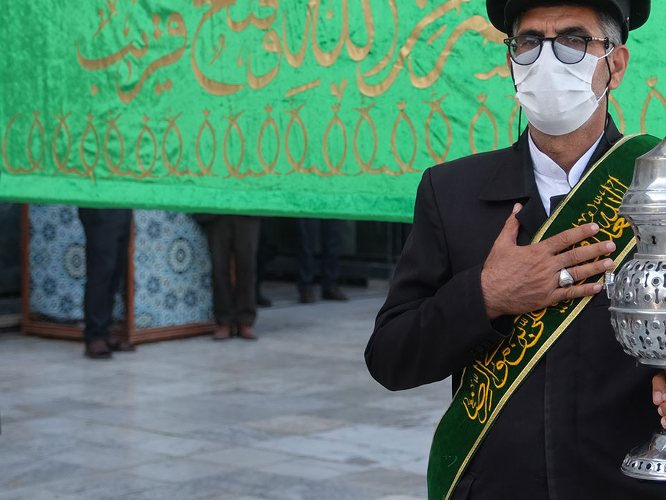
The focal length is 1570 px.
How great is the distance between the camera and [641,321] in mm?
2064

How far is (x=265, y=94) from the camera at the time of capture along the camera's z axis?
451 cm

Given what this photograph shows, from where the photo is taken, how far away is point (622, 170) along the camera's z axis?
8.04 ft

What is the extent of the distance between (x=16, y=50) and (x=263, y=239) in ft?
30.0

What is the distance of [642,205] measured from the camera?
2075 mm

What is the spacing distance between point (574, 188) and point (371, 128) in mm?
1817

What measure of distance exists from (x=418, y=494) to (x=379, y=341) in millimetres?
4441

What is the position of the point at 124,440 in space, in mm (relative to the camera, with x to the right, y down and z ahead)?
(-1046, 957, 8042)

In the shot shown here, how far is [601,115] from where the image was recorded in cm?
253

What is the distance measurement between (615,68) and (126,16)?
2.63 m

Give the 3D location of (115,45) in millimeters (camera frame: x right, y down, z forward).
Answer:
(-671, -635, 4913)

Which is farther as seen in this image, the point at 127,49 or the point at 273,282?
the point at 273,282

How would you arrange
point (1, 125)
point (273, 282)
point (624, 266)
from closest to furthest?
1. point (624, 266)
2. point (1, 125)
3. point (273, 282)

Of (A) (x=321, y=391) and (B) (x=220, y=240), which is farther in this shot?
(B) (x=220, y=240)

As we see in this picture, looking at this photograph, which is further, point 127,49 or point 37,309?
point 37,309

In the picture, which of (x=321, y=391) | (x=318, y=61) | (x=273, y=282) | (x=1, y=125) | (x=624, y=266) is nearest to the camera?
(x=624, y=266)

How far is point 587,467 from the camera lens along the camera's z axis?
93.9 inches

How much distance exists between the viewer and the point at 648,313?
2052mm

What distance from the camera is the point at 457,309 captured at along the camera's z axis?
2352 mm

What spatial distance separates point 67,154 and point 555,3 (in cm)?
293

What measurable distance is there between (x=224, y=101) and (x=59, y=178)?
2.68ft

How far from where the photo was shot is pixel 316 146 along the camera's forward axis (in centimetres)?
437

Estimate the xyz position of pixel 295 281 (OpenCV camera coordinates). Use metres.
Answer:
(-0.34, 0.30, 14.79)
